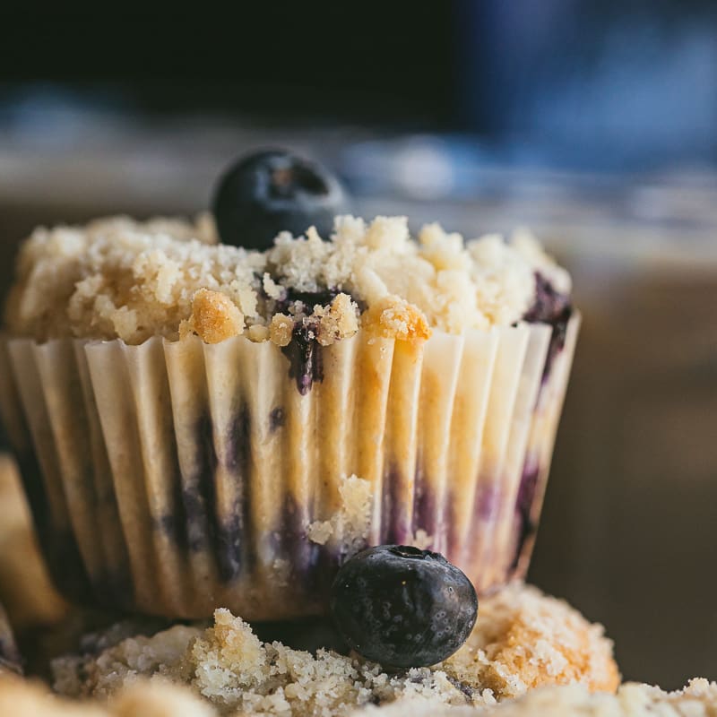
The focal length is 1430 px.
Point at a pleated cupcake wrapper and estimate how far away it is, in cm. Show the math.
Pixel: (273, 458)
Edge pixels: (23, 475), (553, 441)
Apparent size = sqrt((553 - 23)^2 + (475 - 441)^2) = 531 px
Real size: about 6.1 cm
Distance from the camera = focal length * real size / apparent size = 1430 * 6.1 / 531 = 16.4 cm
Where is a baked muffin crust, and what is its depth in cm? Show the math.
Pixel: (272, 280)
Edge pixels: (14, 285), (569, 280)
Apparent size = sqrt((569 - 14)^2 + (285 - 280)^2) = 555 px
Real size: about 6.4 cm
Distance from the camera = focal length * real size / apparent size = 1430 * 6.4 / 555 = 16.5 cm
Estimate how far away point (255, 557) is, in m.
0.165
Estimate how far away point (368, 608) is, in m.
0.152
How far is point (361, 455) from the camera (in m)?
0.164
